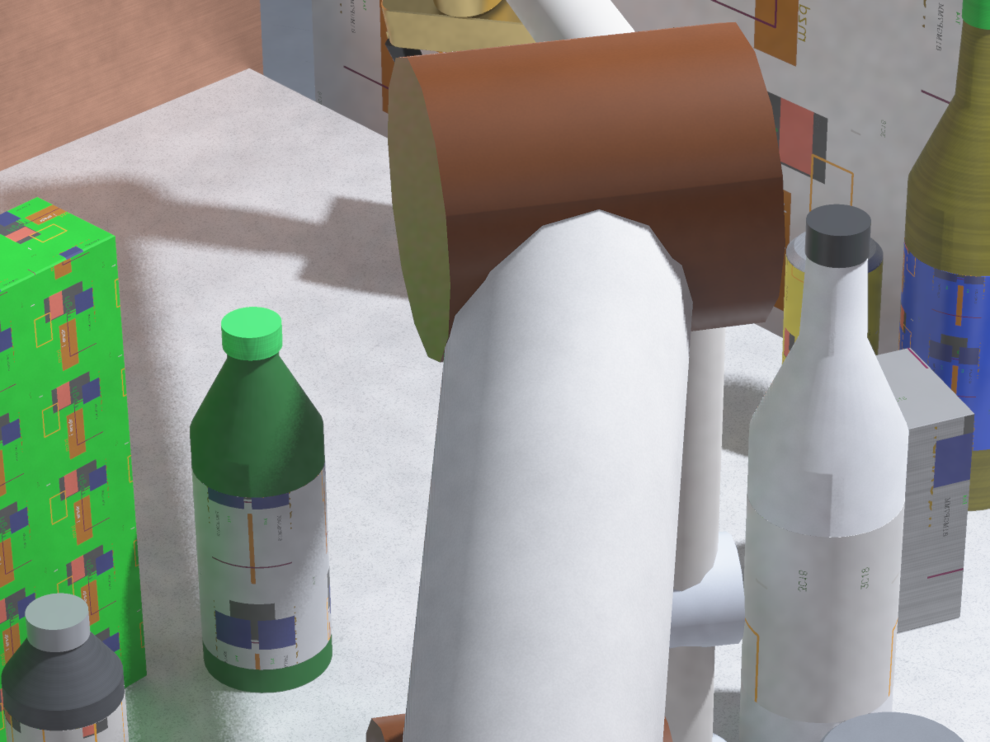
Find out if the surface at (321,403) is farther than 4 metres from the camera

nope

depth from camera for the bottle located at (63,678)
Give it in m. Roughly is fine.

1.7 metres

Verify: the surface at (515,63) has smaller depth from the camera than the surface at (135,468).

yep

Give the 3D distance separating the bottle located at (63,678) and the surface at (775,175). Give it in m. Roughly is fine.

0.6 metres

